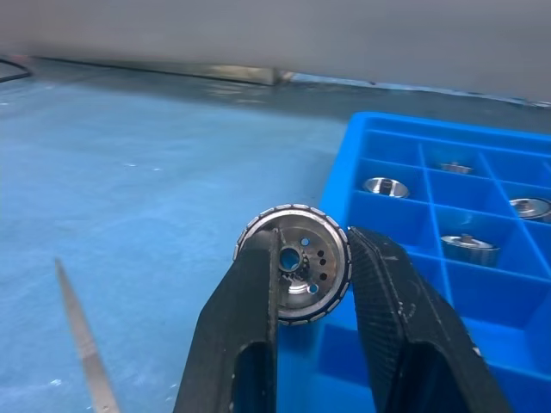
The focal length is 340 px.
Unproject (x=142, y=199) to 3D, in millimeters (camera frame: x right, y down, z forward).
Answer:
(-106, -9, 268)

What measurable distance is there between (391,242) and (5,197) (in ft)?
0.981

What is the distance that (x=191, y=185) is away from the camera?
0.955ft

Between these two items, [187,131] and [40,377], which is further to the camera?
[187,131]

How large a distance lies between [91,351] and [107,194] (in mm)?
153

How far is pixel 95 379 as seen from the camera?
0.460ft

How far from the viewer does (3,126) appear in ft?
1.305

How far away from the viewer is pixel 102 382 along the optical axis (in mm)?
139

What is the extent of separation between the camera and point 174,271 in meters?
0.199

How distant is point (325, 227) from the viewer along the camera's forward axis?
107 millimetres

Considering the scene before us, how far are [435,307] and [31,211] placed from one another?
0.918 feet

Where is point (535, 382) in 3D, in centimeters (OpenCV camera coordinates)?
(9.1, 6.0, 11.7)

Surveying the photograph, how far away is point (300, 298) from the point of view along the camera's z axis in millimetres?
105

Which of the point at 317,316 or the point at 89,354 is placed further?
the point at 89,354

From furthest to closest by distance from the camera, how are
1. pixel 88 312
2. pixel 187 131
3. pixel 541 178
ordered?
1. pixel 187 131
2. pixel 541 178
3. pixel 88 312

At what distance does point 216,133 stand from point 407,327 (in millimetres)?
368

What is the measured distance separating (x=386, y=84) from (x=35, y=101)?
561 millimetres

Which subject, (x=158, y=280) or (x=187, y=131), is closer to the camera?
(x=158, y=280)

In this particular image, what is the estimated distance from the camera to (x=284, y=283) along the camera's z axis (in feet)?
0.353

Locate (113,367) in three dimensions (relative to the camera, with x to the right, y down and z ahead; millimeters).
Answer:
(-70, 68, 145)

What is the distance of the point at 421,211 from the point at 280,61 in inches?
18.28

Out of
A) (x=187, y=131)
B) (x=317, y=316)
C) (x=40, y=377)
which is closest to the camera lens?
(x=317, y=316)

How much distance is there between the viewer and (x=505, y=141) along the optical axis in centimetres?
28.2
